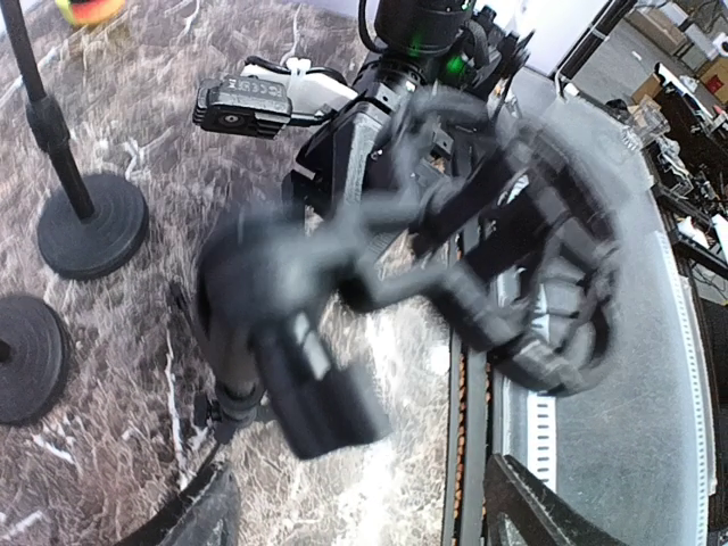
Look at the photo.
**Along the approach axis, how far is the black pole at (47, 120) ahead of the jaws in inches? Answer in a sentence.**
Along the gripper's pointing direction, the black pole at (47, 120) lies ahead of the fingertips by 5.3in.

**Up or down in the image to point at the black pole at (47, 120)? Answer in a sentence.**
As shown by the wrist cam, the gripper reaches the black pole at (47, 120) in aim by moving up.

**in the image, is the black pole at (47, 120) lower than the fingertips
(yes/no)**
No.

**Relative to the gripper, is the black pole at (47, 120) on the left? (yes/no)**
yes

